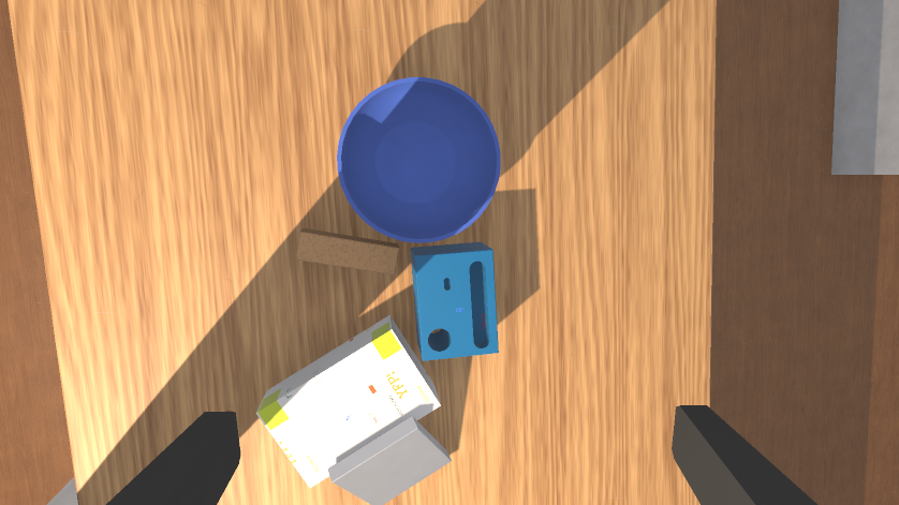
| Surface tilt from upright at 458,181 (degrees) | 50° |
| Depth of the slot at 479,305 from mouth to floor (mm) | 14mm |
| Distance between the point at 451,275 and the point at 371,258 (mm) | 63mm |
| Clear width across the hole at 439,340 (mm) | 18mm |
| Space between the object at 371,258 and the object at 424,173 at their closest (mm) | 11mm |
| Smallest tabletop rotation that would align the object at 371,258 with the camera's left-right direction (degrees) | 10° |
